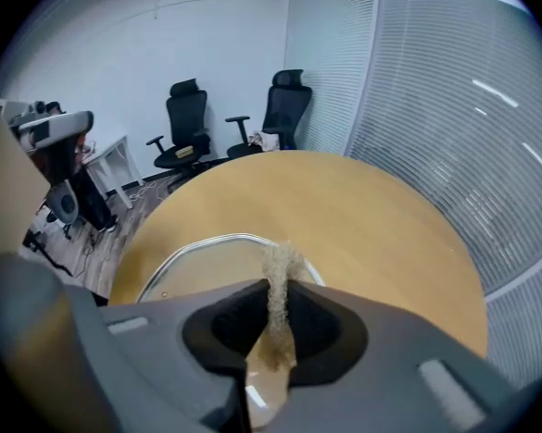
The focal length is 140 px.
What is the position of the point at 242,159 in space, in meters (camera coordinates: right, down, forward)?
(-0.107, -0.208, 0.488)

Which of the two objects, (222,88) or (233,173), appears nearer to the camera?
(233,173)

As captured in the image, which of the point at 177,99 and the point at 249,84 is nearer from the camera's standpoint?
the point at 177,99

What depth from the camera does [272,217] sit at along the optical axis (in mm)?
304

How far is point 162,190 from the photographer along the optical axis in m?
1.572

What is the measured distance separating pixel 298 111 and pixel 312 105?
13.5 centimetres

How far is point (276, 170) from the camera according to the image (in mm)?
438

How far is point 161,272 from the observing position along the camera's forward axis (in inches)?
8.12

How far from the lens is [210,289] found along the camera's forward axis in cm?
20.0

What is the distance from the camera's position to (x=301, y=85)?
0.864 m

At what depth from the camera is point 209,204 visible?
32.7 cm

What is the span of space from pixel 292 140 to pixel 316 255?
3.821 feet

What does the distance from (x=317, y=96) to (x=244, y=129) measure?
0.765 m

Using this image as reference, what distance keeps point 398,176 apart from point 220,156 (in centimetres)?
208.4

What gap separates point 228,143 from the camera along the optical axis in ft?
5.936

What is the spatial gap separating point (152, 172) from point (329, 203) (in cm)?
237.2

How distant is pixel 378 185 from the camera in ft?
1.371

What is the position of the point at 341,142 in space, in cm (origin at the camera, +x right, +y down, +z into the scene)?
(48.7, -51.5, 83.4)

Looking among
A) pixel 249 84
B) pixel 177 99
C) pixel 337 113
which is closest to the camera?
pixel 337 113

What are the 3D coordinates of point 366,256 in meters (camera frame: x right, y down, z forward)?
(0.190, 0.083, 0.240)

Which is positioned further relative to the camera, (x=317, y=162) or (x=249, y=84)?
(x=249, y=84)

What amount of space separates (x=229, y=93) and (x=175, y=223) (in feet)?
6.033

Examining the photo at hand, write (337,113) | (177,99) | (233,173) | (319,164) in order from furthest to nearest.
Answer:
(177,99)
(337,113)
(319,164)
(233,173)
